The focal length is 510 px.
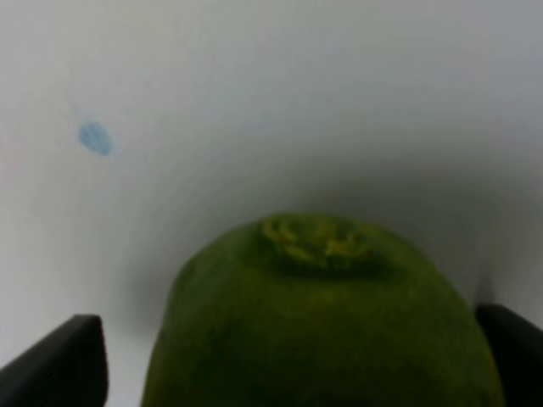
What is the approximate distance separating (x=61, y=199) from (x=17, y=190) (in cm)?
1.1

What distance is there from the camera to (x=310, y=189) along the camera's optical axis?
0.395 ft

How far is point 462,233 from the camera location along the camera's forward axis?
12.1 cm

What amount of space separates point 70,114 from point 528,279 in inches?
4.51

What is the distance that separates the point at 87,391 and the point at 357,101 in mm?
85

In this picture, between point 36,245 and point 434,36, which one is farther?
point 36,245

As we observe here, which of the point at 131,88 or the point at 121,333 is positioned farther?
the point at 121,333

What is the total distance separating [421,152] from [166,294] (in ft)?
0.241

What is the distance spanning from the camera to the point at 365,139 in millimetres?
115

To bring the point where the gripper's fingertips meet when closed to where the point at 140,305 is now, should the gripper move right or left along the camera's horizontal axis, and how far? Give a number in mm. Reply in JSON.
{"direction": "left", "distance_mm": 39}

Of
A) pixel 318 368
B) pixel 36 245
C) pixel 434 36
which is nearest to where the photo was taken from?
pixel 318 368

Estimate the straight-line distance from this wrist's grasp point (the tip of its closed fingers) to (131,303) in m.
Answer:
0.046

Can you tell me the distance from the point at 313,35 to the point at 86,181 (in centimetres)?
6.4

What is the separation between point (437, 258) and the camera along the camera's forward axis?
124mm

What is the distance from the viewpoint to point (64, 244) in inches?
5.23

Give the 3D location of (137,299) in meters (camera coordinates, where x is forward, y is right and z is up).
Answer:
(0.137, -0.036, -0.025)

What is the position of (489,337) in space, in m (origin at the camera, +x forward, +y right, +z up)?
(0.110, 0.047, -0.028)

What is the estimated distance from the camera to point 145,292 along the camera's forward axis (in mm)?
136

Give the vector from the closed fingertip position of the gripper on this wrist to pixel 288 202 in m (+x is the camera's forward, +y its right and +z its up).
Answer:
(0.002, 0.000, 0.032)

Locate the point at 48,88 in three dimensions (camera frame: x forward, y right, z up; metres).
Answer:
(0.118, -0.051, 0.027)

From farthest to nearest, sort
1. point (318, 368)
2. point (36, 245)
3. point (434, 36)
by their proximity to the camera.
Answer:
point (36, 245) > point (434, 36) > point (318, 368)

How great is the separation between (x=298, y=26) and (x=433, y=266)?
6.1cm

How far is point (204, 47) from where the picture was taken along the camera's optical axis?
0.364 feet

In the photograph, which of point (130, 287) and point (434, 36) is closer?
point (434, 36)

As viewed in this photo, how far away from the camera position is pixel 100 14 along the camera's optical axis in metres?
0.111

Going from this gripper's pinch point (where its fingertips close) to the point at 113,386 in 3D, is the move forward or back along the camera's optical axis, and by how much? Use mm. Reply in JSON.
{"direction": "forward", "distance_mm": 30}

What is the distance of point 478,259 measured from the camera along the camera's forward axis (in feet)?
0.403
